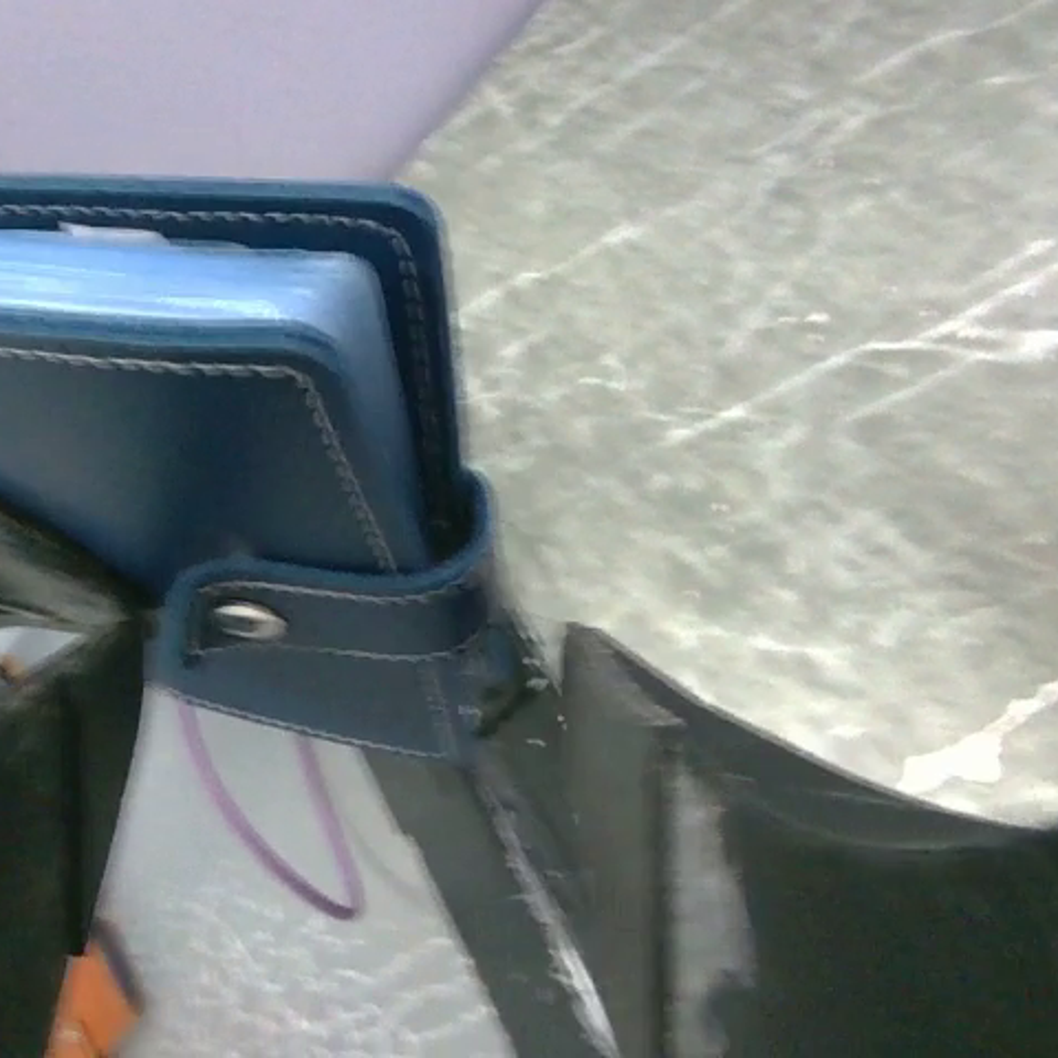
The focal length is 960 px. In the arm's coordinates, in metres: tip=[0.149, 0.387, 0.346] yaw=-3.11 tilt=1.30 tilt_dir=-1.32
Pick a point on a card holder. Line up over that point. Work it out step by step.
Card holder: pixel (181, 408)
Where the gripper would land: (352, 644)
Gap right in the picture: about 0.023 m (as if seen from straight overhead; perspective puts the point's pixel left of the landing spot)
Gap up in the picture: about 0.012 m
Picture right, in the arm's axes = (cos(yaw), sin(yaw)) = (cos(-3.11), sin(-3.11)) = (-1.000, -0.032)
Picture up, in the arm's axes = (-sin(yaw), cos(yaw)) = (0.032, -1.000)
Move = gap right * picture right + gap up * picture up = 0.023 * (-1.000, -0.032) + 0.012 * (0.032, -1.000) = (-0.023, -0.013) m
Target = tip + move = (0.149, 0.387) + (-0.023, -0.013) = (0.126, 0.374) m
Distance to move = sqrt((-0.023)^2 + (-0.013)^2) = 0.026 m
Lined up before moving (within 0.02 m)? 0.026 >= 0.02, so no
